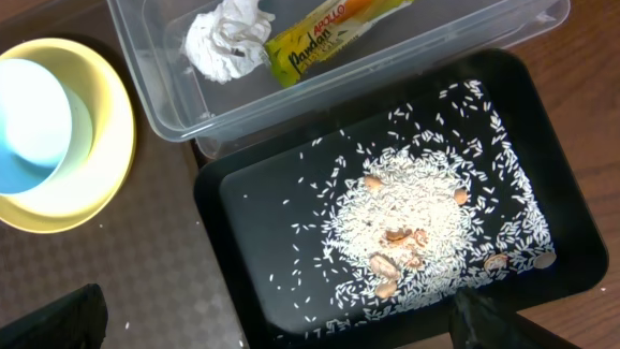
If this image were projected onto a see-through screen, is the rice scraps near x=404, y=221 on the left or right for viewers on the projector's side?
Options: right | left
right
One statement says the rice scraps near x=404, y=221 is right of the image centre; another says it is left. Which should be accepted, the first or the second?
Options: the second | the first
the first
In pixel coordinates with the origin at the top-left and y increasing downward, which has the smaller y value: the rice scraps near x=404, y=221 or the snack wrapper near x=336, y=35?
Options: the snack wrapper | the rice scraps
the snack wrapper
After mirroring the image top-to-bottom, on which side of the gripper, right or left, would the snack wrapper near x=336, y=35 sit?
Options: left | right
right
